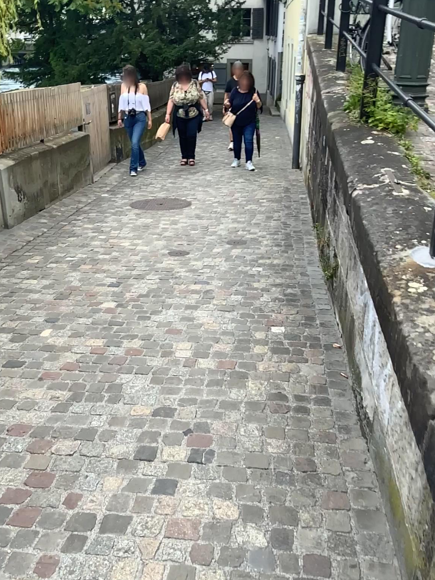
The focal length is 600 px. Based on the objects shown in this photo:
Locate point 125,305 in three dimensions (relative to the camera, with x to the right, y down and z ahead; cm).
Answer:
(-60, 10, 391)

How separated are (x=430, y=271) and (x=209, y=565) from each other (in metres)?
1.13

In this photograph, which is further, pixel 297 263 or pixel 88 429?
pixel 297 263

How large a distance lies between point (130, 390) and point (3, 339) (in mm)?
998

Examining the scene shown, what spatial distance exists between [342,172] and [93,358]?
5.22 feet

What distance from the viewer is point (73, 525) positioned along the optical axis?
6.45ft

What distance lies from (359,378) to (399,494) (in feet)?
3.07

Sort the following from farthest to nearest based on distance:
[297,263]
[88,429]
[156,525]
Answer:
1. [297,263]
2. [88,429]
3. [156,525]

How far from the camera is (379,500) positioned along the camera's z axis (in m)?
2.09

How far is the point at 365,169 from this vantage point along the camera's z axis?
2888 millimetres

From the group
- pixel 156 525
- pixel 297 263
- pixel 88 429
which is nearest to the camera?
pixel 156 525

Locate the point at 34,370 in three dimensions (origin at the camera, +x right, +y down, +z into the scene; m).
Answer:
(-0.93, 0.41, 3.03)

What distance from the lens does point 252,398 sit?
9.09 feet

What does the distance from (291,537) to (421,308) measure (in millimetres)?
841

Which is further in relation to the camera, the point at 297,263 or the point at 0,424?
the point at 297,263

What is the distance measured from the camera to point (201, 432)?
98.6 inches

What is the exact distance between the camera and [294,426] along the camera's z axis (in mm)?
2545

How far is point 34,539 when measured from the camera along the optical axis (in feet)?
6.24

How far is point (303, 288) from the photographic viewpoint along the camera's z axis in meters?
4.18

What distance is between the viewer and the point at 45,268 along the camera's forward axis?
4.70m

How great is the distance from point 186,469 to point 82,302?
1963mm

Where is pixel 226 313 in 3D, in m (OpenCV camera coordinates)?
(0.06, 0.15, 3.76)
